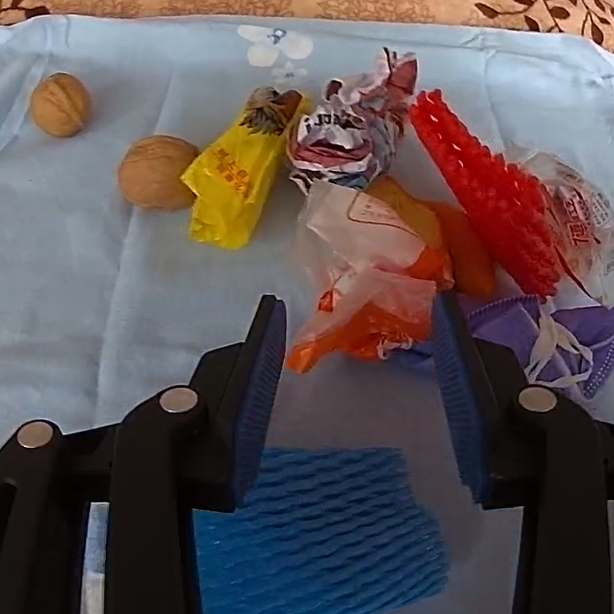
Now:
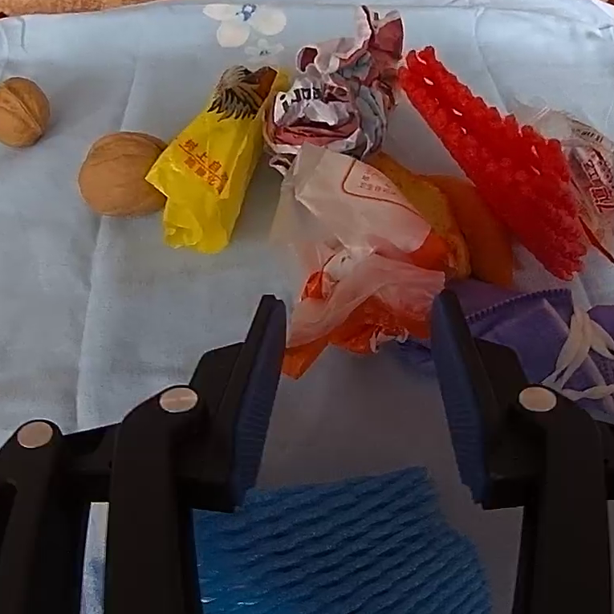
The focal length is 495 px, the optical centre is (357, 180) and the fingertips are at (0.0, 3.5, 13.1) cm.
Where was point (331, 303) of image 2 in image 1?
[337, 311]
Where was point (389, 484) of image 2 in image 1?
[367, 456]
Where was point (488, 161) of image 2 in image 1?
[477, 191]
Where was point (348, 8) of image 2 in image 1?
[370, 42]
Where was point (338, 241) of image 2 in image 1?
[345, 261]
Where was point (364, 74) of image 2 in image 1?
[380, 106]
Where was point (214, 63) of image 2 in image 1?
[244, 80]
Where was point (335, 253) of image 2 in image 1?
[343, 273]
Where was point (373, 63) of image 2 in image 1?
[388, 97]
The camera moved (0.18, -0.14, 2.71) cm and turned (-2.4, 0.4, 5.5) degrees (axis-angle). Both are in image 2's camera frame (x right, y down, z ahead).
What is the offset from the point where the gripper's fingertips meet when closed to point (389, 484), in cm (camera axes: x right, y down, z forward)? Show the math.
In image 1: (367, 456)
Lens distortion: too large to triangulate
Estimated depth: about 11.4 cm
Right of the camera: about 0.9 cm
Down from the camera: about 8.1 cm
Offset = (right, down, depth) - fingertips = (0.9, 8.1, 11.4) - (0.0, 3.5, 13.1) = (0.9, 4.6, -1.7) cm
Is that point where the fingertips would close? no
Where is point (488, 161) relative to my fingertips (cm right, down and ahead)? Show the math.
In image 1: (477, 191)
Lens distortion: small
Without the rotation = (477, 191) rotated by (2.4, -0.4, -5.5) degrees = (473, 159)
Parallax in x = 473 - 488 = -15 px
Pixels from centre = 473 - 357 = 116 px
Depth = (focal length * move right - pixels from centre * move ahead) / parallax = (495 * 0.18 - 116 * 2.71) / (-15) = (89.1 - 314.36) / (-15) = -225.26 / (-15) = 15.0 cm
Right of the camera = (x - centre x) * depth / focal length = (488 - 357) * 15.0 / 495 = 4.0 cm
Down from the camera = (y - centre y) * depth / focal length = (161 - 180) * 15.0 / 495 = -0.6 cm
Offset = (right, down, depth) - fingertips = (4.0, -0.6, 15.0) - (0.0, 3.5, 13.1) = (4.0, -4.1, 1.9) cm
Is that point where the fingertips would close? no
